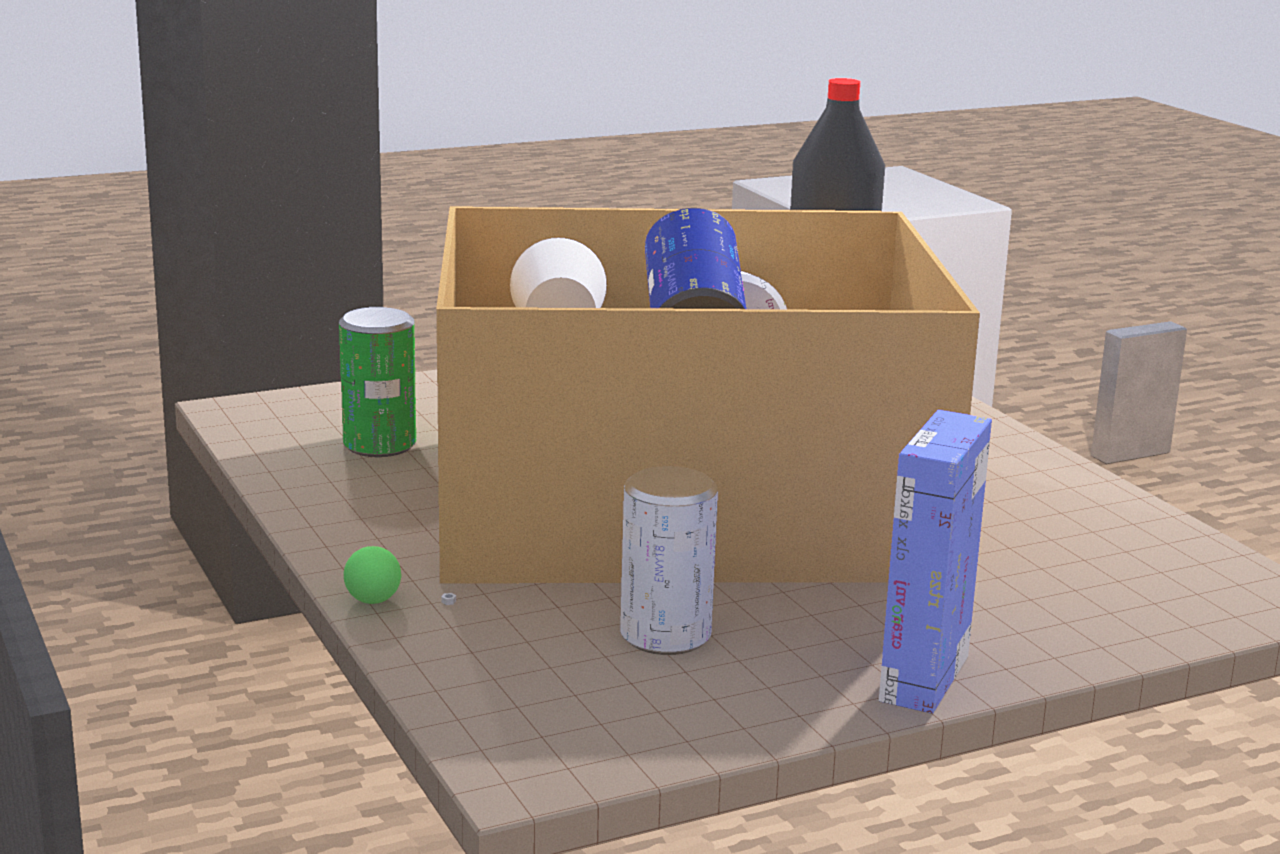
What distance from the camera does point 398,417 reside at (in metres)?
1.66

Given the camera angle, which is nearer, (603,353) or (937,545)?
(937,545)

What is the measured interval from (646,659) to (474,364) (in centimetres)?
25.0

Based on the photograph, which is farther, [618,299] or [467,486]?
[618,299]

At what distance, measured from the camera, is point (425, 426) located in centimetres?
174.5

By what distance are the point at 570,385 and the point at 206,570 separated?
76.06 inches

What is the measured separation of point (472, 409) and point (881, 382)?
0.30m

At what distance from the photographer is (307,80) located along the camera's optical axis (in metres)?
2.77

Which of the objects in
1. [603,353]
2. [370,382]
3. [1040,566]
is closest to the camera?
[603,353]

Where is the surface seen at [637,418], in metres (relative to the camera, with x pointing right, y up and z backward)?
(-0.002, 0.006, -1.394)

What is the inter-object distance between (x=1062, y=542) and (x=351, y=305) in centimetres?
162.1

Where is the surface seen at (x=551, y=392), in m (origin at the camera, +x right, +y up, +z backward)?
(-0.065, 0.026, -1.383)

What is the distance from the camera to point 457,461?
55.03 inches

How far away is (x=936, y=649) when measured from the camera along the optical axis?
4.092 feet

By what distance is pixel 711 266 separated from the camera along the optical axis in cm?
143.5

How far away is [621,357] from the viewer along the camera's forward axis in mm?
1376

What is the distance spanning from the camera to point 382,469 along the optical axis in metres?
1.64
